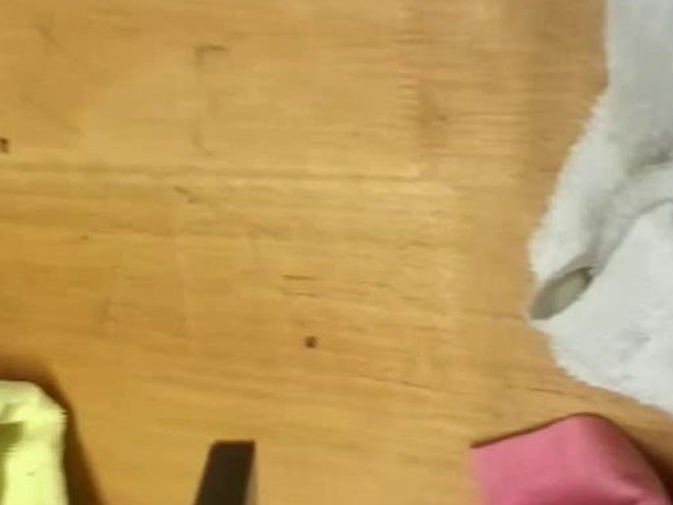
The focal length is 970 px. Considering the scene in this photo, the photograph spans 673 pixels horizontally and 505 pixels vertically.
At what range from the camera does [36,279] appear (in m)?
0.404

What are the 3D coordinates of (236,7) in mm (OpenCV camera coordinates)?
(-33, -79, 325)

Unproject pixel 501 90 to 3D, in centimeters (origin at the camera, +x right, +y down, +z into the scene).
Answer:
(4.9, -4.7, 29.2)

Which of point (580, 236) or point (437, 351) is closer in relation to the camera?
point (580, 236)

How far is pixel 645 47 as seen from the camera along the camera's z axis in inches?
9.11

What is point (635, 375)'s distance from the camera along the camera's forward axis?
0.238 meters

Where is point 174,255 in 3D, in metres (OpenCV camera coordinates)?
(-0.061, 0.001, 0.367)

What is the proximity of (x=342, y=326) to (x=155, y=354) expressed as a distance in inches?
3.46

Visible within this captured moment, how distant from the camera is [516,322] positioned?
312 mm

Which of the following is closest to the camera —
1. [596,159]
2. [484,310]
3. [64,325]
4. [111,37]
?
[596,159]

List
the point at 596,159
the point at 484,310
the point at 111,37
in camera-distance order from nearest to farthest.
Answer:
the point at 596,159, the point at 484,310, the point at 111,37

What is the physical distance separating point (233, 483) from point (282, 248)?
0.209 metres

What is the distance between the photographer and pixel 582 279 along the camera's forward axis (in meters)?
0.254

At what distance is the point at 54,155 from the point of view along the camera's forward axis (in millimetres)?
380

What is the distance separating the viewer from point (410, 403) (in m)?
0.339

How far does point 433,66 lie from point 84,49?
134 millimetres

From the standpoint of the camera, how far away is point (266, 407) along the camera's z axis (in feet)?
1.212

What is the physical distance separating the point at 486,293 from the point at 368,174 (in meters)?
0.055

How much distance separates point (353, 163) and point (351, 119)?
0.047 ft

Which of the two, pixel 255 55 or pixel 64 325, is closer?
pixel 255 55

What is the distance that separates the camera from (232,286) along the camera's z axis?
36.0cm

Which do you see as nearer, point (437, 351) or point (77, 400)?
point (437, 351)

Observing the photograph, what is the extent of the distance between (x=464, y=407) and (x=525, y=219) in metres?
0.071
